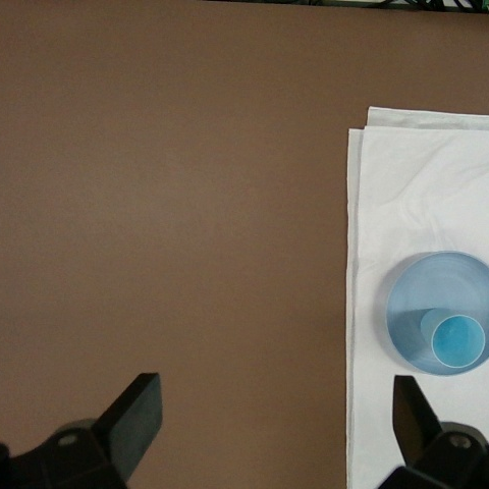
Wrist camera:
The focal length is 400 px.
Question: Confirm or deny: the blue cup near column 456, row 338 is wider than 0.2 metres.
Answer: no

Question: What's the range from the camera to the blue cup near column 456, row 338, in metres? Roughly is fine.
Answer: About 0.59 metres from the camera.

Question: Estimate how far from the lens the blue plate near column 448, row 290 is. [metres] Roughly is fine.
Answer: About 0.63 metres from the camera.

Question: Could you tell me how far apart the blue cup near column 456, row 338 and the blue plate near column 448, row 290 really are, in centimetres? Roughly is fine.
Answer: roughly 8 centimetres

